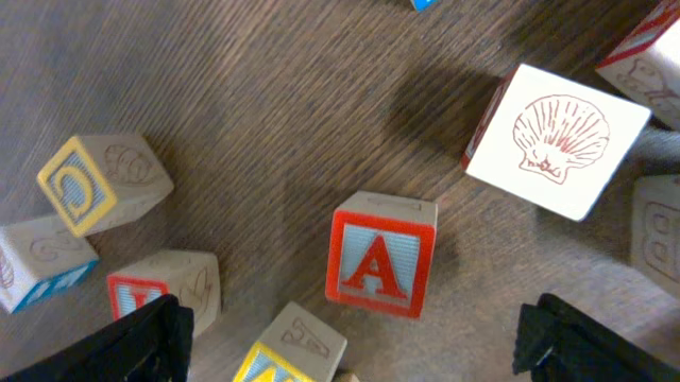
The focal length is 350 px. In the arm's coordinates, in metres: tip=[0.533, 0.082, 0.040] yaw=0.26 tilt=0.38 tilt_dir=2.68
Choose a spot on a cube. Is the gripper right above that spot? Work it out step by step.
Cube: pixel (384, 231)
Where the gripper would land: (347, 296)
Offset right in the image ≈ 0.011 m
Offset up in the image ≈ 0.022 m
Image right, in the arm's axes = (cos(yaw), sin(yaw)) = (cos(0.26), sin(0.26)) = (0.966, 0.257)
Image up, in the arm's axes = (-sin(yaw), cos(yaw)) = (-0.257, 0.966)
Move = offset right * image right + offset up * image up = 0.011 * (0.966, 0.257) + 0.022 * (-0.257, 0.966) = (0.005, 0.024) m
Target = tip + move = (0.533, 0.082) + (0.005, 0.024) = (0.538, 0.106) m
Length of the move = sqrt(0.005^2 + 0.024^2) = 0.025 m
Lined up (within 0.02 m)? 0.025 >= 0.02, so no
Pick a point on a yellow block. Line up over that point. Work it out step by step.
Yellow block: pixel (81, 215)
Where the gripper would land: (347, 296)
Offset right in the image ≈ -0.108 m
Offset up in the image ≈ 0.016 m
Image right, in the arm's axes = (cos(yaw), sin(yaw)) = (cos(0.26), sin(0.26)) = (0.966, 0.257)
Image up, in the arm's axes = (-sin(yaw), cos(yaw)) = (-0.257, 0.966)
Move = offset right * image right + offset up * image up = -0.108 * (0.966, 0.257) + 0.016 * (-0.257, 0.966) = (-0.108, -0.012) m
Target = tip + move = (0.533, 0.082) + (-0.108, -0.012) = (0.425, 0.070) m
Length of the move = sqrt((-0.108)^2 + (-0.012)^2) = 0.109 m
Lined up to begin with (within 0.02 m)? 0.109 >= 0.02, so no
